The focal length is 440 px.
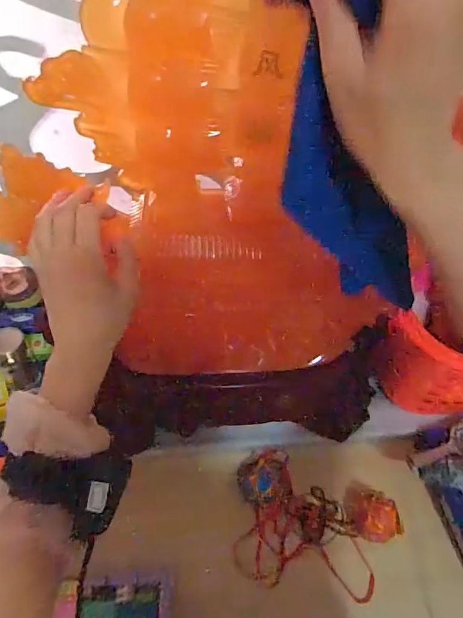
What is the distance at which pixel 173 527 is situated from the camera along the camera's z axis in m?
0.631

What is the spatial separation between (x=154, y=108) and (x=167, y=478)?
1.636 ft

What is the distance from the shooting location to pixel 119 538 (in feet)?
2.033

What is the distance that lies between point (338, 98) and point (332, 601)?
0.664m

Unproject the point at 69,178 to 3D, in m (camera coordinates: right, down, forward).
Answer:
(-0.192, -0.155, 0.528)

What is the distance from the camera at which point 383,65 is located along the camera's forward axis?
215 mm

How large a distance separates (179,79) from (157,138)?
58 mm

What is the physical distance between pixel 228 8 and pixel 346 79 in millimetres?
170

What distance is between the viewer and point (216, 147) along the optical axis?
0.444m

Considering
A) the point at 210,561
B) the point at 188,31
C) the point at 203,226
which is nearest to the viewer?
the point at 188,31

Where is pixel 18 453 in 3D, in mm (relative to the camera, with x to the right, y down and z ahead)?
(-174, 118, 364)

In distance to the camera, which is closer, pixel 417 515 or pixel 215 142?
pixel 215 142

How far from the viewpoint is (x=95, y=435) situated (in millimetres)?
387

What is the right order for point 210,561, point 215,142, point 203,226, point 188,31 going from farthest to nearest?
point 210,561 > point 203,226 > point 215,142 > point 188,31

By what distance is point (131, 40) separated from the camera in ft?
1.158

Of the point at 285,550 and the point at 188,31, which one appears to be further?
the point at 285,550

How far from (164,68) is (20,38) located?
21.8 cm

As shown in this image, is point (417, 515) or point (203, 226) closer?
point (203, 226)

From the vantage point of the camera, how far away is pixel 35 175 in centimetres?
50.8

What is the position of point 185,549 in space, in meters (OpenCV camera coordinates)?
(-0.065, 0.337, 0.625)

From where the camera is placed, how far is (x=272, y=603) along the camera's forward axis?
62.6 cm

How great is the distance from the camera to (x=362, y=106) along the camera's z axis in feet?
0.778

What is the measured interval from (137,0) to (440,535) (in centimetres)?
77.3
